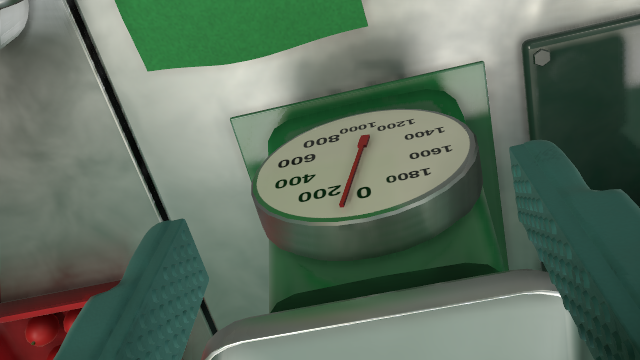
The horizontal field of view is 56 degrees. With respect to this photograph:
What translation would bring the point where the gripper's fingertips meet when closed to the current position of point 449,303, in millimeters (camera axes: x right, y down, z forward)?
(50, 45, 114)

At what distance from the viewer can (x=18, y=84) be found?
0.49 meters

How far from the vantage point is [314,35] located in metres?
0.46

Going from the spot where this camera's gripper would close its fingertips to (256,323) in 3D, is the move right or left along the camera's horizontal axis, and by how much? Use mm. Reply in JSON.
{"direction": "left", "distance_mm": 38}

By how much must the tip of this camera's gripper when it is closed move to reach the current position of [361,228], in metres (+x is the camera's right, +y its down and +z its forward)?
(0.015, 0.017, 0.177)

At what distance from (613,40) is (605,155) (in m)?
0.10

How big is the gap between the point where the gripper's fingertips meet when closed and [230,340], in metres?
0.15

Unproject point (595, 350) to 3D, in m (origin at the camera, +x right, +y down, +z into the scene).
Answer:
(0.045, 0.028, 0.099)

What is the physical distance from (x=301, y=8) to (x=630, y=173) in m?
0.30

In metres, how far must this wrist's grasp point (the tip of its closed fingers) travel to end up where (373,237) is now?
0.18

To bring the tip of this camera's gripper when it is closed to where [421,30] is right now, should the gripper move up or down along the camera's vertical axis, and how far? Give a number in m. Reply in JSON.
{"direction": "up", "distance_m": 0.124}

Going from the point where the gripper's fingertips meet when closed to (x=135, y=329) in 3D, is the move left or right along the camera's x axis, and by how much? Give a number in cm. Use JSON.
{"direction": "left", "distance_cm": 4.3}

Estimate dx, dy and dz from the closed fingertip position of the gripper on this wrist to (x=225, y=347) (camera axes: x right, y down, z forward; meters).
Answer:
(-0.052, 0.069, 0.127)

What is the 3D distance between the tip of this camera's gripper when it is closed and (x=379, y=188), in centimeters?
20.0

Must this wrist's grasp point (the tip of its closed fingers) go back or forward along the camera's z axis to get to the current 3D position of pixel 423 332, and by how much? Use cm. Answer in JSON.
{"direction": "forward", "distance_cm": 14.5}

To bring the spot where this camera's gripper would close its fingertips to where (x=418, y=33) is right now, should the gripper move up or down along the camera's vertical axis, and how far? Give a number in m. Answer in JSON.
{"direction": "up", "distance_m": 0.122}

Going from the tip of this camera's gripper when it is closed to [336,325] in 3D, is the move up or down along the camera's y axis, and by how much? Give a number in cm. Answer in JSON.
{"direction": "down", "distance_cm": 5.7}

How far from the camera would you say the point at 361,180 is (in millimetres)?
364

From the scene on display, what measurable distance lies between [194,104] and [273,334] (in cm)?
26.8

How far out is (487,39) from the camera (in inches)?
18.26
